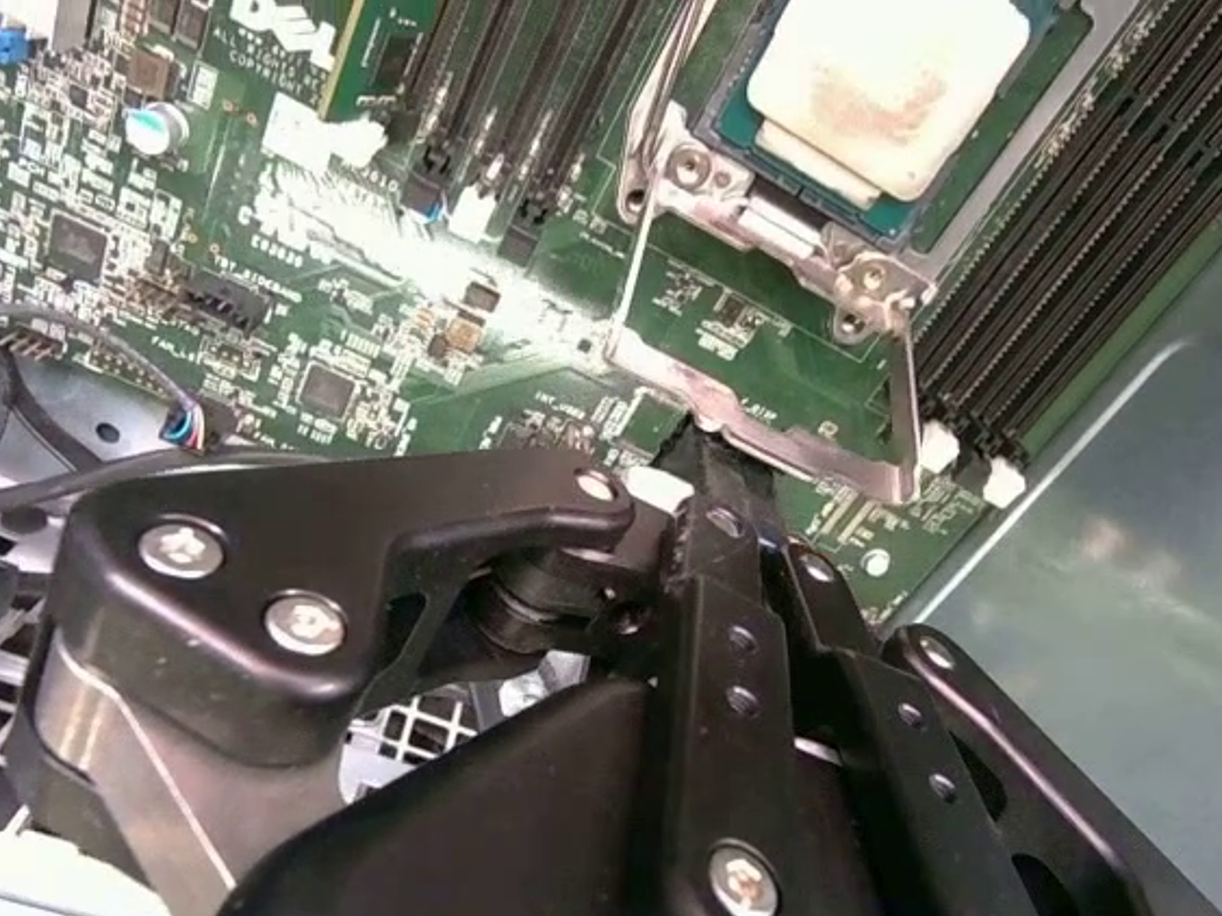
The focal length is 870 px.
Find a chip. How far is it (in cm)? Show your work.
Position in the image: (79, 246)
Edges: (49, 242), (104, 254)
Apparent size = √((104 − 49)² + (254 − 242)²) = 56 px
Real size ≈ 1.1 cm
Depth = focal length × real size / apparent size = 870 × 1.1 / 56 = 17.1 cm
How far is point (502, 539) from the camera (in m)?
0.098
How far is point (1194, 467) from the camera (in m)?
0.177
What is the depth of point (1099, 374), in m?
0.205
